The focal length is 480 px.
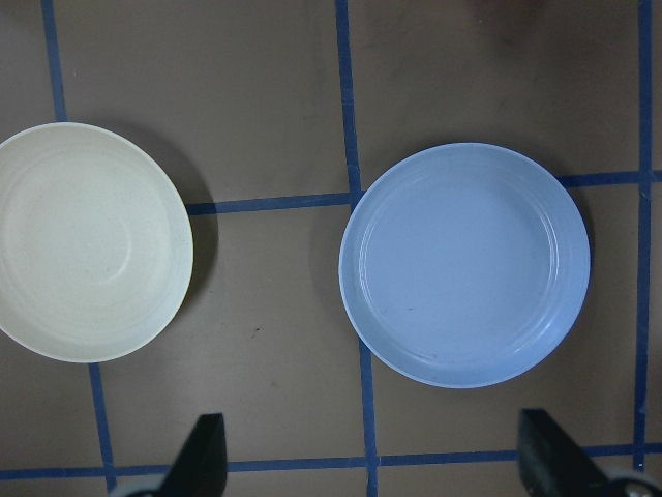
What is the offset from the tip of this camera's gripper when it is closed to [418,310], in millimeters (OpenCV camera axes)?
(62, -5, 254)

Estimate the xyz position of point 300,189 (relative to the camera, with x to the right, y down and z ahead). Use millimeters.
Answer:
(-28, -50, 409)

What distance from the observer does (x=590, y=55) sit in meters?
0.38

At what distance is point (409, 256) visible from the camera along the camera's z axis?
40.8cm

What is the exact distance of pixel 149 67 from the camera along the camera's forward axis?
402mm

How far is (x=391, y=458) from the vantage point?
438mm

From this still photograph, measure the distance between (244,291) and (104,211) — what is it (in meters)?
0.14

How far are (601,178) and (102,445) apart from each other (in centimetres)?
50.2

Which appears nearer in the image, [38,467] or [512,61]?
[512,61]

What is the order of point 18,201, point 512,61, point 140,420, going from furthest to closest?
point 140,420
point 18,201
point 512,61

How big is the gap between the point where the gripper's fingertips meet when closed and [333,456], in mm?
309

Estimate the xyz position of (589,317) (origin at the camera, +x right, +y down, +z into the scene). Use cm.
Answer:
(21.9, 5.9, 41.2)

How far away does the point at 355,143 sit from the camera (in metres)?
0.40

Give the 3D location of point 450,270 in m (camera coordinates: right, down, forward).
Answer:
(0.100, 0.019, 0.409)

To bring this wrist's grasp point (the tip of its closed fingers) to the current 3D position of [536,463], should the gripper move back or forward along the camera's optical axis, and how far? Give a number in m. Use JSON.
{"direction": "back", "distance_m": 0.026}

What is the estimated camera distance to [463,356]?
0.42 meters

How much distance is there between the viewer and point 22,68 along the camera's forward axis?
408 millimetres

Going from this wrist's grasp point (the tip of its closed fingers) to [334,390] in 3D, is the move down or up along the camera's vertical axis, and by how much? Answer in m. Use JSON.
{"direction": "down", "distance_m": 0.070}

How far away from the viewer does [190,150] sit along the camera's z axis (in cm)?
40.9

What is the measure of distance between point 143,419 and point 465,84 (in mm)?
410

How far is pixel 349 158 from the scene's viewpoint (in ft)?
1.33

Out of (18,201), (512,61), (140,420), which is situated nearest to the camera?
(512,61)

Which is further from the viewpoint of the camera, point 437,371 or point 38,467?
point 38,467

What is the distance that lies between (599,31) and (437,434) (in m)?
0.36

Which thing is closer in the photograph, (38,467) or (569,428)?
(569,428)

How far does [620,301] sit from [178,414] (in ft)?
1.32

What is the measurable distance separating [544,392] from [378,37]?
33.5 centimetres
